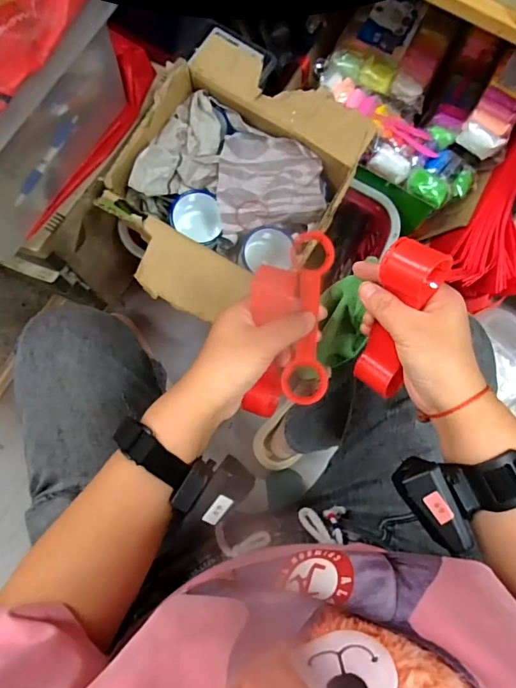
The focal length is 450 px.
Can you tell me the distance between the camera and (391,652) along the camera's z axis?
0.198 metres

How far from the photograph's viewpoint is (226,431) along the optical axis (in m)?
0.930

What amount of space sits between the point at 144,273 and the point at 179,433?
11.17 inches

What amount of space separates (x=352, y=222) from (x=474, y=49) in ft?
1.136

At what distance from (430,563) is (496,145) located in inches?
26.12

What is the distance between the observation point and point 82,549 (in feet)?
0.991

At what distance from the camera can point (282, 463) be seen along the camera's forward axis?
842mm

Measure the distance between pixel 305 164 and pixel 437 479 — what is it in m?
0.450

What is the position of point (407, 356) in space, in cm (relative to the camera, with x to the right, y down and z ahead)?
(11.5, 1.0, 34.5)

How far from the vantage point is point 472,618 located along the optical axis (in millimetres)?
212

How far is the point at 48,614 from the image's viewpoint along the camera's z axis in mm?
276

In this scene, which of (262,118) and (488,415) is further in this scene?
(262,118)

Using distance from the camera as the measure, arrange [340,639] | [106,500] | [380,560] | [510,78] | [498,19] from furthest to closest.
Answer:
[510,78] > [498,19] > [106,500] > [380,560] > [340,639]

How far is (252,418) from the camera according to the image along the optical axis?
0.903 meters

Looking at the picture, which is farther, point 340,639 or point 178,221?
point 178,221

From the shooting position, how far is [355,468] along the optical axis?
0.495 metres

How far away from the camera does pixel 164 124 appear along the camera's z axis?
60.1 cm

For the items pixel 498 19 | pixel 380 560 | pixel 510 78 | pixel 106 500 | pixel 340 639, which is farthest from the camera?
pixel 510 78

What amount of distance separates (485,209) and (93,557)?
0.703 m

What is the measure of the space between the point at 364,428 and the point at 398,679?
34.1 cm

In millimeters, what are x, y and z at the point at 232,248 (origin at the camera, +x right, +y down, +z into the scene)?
(-38, -142, 663)

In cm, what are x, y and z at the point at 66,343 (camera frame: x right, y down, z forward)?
(-18.9, 0.0, 44.1)

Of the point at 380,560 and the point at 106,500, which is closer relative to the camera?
the point at 380,560
